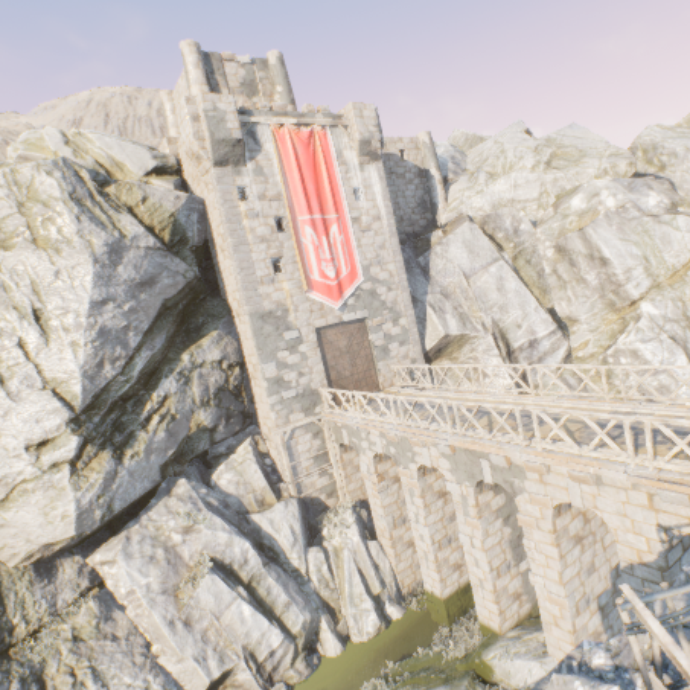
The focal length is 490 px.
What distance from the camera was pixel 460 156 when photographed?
33.8 m

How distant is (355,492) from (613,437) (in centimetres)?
1409

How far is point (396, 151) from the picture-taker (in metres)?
30.0

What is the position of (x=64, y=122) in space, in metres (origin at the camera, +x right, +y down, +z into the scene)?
(-44.41, -35.96, 82.98)

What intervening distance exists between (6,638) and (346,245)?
63.1ft

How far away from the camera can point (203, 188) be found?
912 inches

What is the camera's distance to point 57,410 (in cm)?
1797

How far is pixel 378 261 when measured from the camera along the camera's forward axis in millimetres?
25530

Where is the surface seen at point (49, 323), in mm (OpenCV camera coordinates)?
(-10363, -808, 18664)

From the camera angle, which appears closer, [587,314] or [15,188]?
[15,188]

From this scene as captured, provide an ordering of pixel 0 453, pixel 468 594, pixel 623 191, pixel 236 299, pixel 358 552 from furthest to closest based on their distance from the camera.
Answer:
pixel 623 191 → pixel 236 299 → pixel 358 552 → pixel 468 594 → pixel 0 453

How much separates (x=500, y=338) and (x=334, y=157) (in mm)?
13509

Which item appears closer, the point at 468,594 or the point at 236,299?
the point at 468,594

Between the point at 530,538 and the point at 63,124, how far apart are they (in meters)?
94.6

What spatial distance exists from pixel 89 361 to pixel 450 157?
85.8ft

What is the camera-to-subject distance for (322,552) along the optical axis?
2139 centimetres

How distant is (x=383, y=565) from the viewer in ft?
70.3

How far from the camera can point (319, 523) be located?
22.9m

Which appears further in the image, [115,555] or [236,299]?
[236,299]

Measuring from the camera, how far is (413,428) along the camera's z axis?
17.2 metres

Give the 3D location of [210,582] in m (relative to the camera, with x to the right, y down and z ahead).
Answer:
(-4.70, 8.54, 18.55)

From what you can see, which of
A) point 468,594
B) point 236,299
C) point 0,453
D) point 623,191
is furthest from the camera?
point 623,191

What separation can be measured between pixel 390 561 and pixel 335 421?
21.5ft
